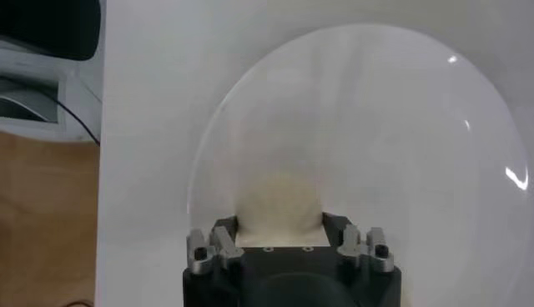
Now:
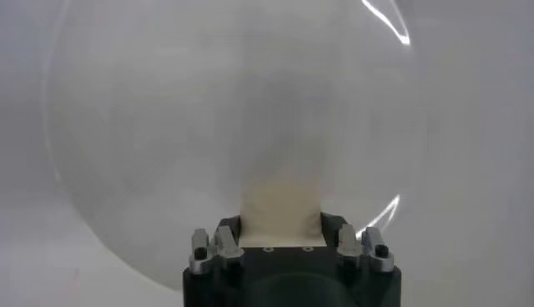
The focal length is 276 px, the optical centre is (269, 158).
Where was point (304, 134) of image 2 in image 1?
[404, 223]
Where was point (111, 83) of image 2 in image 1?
[238, 173]
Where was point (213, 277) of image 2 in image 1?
on the gripper
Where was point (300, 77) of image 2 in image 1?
[404, 169]
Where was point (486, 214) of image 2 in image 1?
out of view
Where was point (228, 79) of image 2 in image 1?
[337, 171]
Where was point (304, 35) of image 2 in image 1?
[411, 131]
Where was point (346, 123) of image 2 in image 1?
[445, 215]
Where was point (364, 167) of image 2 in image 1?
[460, 258]
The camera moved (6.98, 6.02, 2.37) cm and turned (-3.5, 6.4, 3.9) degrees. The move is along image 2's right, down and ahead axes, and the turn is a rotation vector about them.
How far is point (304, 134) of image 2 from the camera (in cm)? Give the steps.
Match in image 1: (404, 223)
Lens distortion: small
With the camera's turn undone = (404, 223) rotated by (3.5, -6.4, -3.9) degrees = (370, 195)
Shift in x = 370 − 304 = 66 px
Pixels from centre = 370 − 269 = 101 px
Depth = (focal length × move right − pixels from centre × move ahead) ÷ shift = (276 × 6.98 − 101 × 2.37) ÷ 66 = (1926.48 − 239.37) ÷ 66 = 1687.11 ÷ 66 = 25.6 cm
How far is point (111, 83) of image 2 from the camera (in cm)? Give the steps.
Match in image 1: (238, 173)
Lens distortion: small
With the camera's turn undone = (238, 173) rotated by (3.5, -6.4, -3.9) degrees = (207, 159)
Shift in x = 207 − 111 = 96 px
Pixels from centre = 207 − 269 = -62 px
Depth = (focal length × move right − pixels from centre × move ahead) ÷ shift = (276 × 6.98 − (-62) × 2.37) ÷ 96 = (1926.48 − (-146.94)) ÷ 96 = 2073.42 ÷ 96 = 21.6 cm
